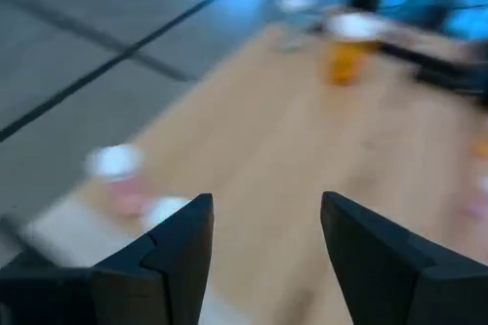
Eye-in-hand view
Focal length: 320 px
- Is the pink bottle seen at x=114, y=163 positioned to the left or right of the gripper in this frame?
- left
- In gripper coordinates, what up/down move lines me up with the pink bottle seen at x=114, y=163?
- 0.9 inches down
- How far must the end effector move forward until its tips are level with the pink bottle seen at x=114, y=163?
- approximately 3.9 inches
